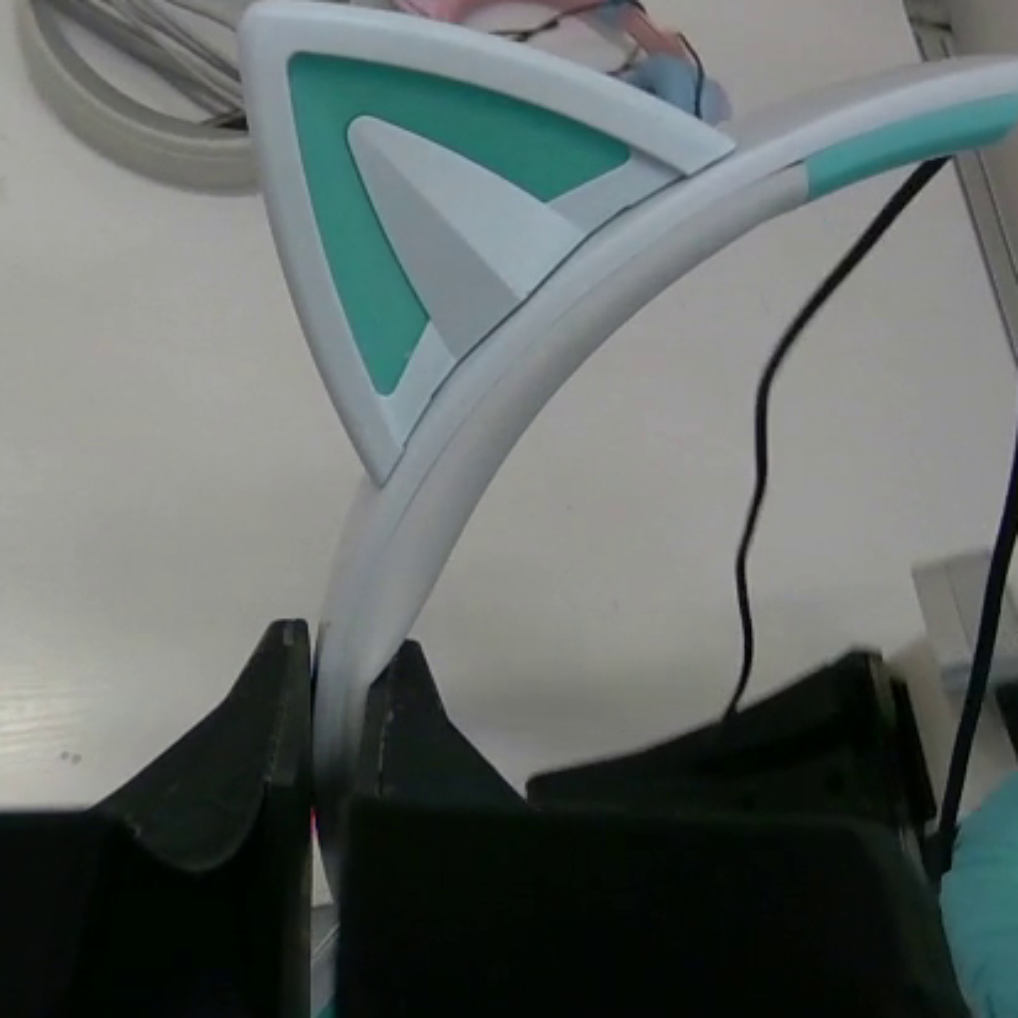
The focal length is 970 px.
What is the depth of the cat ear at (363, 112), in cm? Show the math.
Actual size ≈ 4.0 cm
Edges: (260, 4), (536, 292)
Apparent size = √((536 - 260)² + (292 - 4)²) = 399 px
Depth = focal length × actual size / apparent size = 970 × 4.0 / 399 = 9.7 cm
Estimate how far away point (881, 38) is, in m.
0.796
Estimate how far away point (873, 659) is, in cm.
32.2
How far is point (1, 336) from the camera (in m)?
0.484
